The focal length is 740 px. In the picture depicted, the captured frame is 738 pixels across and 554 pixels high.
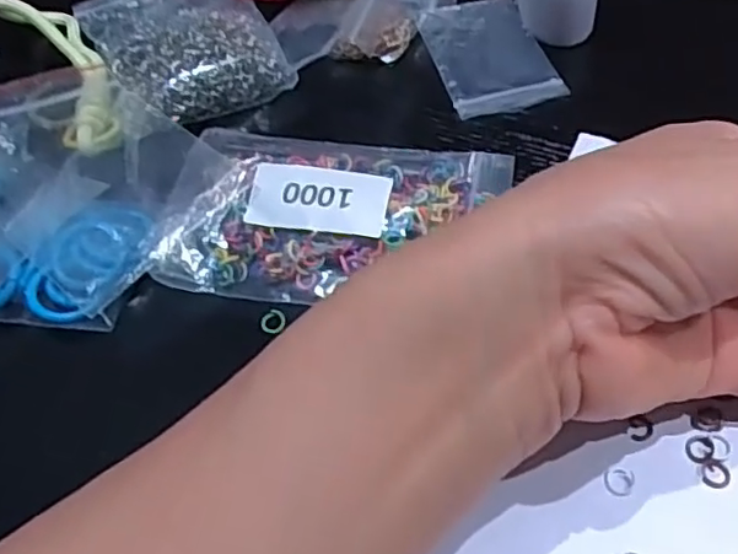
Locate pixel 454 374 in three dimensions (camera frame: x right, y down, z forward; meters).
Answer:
(0.019, 0.021, 0.158)

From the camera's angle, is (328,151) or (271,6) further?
(271,6)

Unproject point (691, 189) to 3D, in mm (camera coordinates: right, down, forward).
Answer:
(68, -18, 149)

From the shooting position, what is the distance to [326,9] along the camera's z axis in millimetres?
352

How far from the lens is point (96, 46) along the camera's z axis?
0.334 metres

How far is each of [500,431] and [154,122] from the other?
206 millimetres

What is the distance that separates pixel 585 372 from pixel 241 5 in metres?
0.261

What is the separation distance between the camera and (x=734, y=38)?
1.070 feet

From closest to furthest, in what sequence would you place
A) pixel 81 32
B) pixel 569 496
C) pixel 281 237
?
pixel 569 496, pixel 281 237, pixel 81 32

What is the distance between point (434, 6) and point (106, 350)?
0.679 feet

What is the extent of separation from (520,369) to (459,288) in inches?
0.89

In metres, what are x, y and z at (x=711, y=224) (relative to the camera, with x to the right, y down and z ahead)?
(0.072, -0.011, 0.149)

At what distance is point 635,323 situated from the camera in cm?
15.9

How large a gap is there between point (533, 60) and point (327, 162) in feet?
0.349

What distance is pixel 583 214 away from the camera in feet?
0.494

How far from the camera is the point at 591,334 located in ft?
0.517

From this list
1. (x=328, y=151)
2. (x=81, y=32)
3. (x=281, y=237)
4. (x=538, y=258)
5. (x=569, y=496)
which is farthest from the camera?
(x=81, y=32)

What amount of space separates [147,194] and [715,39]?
261 millimetres

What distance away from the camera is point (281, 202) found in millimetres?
265

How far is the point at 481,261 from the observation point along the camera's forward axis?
15.4cm

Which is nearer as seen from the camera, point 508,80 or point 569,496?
point 569,496

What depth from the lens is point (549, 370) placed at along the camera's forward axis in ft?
0.528

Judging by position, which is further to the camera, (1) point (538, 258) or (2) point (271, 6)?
(2) point (271, 6)
